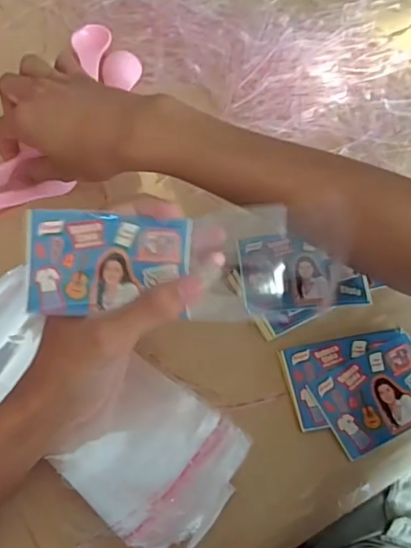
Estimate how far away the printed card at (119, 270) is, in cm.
28.6
